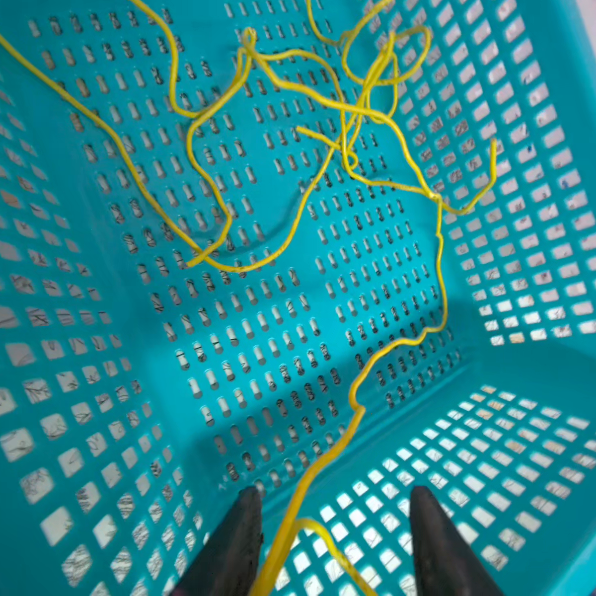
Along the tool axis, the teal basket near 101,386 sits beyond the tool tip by 42 mm.
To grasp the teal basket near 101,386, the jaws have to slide left.
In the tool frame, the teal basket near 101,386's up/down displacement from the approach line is 7 mm up.
